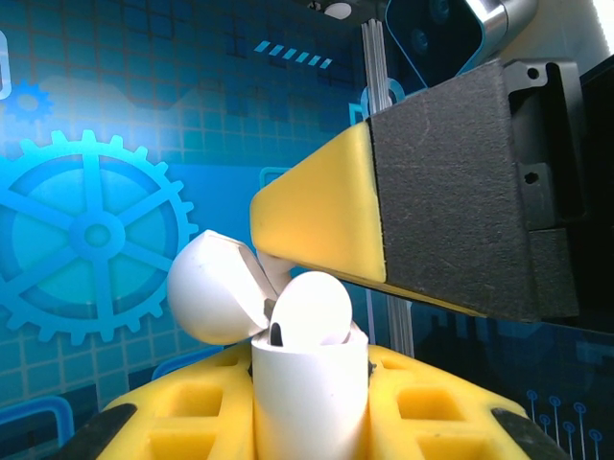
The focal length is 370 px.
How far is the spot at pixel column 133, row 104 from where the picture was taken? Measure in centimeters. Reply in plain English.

Relative to the camera, the spot at pixel column 133, row 104 sits at a depth of 55.1 centimeters.

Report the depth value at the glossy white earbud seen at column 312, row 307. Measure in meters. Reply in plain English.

Along the camera's viewing axis, the glossy white earbud seen at column 312, row 307 is 0.069 meters out.

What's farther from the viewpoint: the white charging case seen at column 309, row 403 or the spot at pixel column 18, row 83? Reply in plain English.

Comparing the white charging case seen at column 309, row 403 with the spot at pixel column 18, row 83, the object at greater depth is the spot at pixel column 18, row 83.

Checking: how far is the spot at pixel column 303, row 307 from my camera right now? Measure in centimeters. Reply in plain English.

The estimated depth of the spot at pixel column 303, row 307 from the camera is 6.9 centimeters.

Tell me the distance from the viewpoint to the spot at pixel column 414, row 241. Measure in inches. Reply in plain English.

The spot at pixel column 414, row 241 has a depth from the camera of 3.0 inches.

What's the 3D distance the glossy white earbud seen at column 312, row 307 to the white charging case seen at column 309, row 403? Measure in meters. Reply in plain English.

The direct distance between the glossy white earbud seen at column 312, row 307 and the white charging case seen at column 309, row 403 works out to 0.016 meters.

